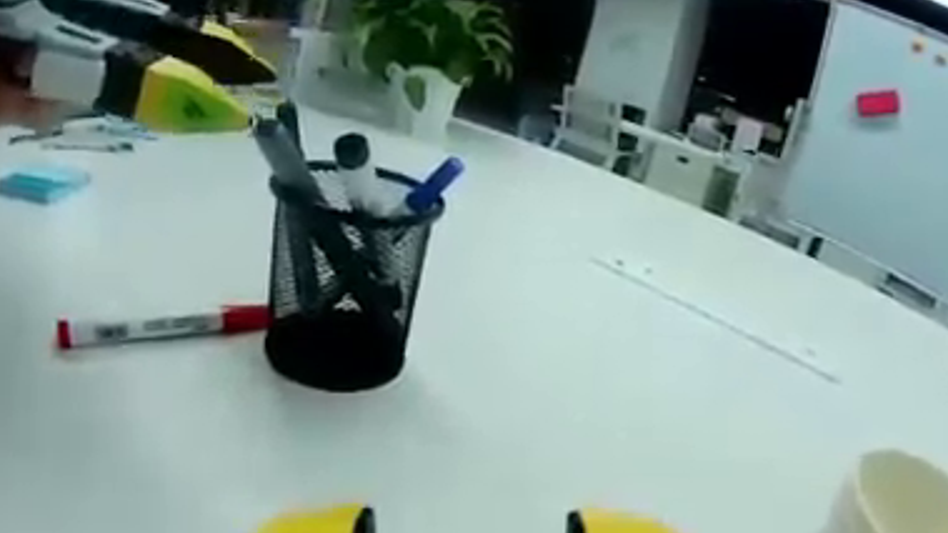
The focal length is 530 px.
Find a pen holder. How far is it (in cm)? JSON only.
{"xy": [343, 269], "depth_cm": 23.4}
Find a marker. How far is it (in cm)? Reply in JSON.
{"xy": [238, 319], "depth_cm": 28.1}
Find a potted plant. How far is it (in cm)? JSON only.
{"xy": [428, 43], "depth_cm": 92.2}
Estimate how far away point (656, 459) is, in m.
0.262
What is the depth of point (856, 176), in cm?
98.3
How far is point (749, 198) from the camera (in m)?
3.018
